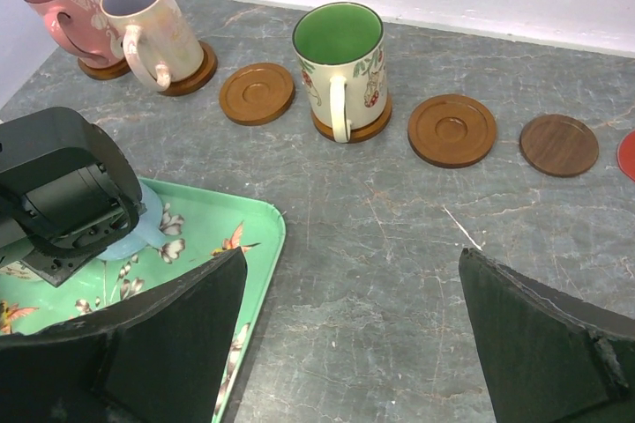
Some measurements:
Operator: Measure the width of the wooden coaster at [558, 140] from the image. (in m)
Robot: ~0.090 m
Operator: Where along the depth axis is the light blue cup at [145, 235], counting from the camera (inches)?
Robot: ~16.0 in
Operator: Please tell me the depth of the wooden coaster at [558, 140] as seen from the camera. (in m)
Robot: ~0.460 m
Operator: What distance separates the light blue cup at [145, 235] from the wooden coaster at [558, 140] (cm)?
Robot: ~48.7 cm
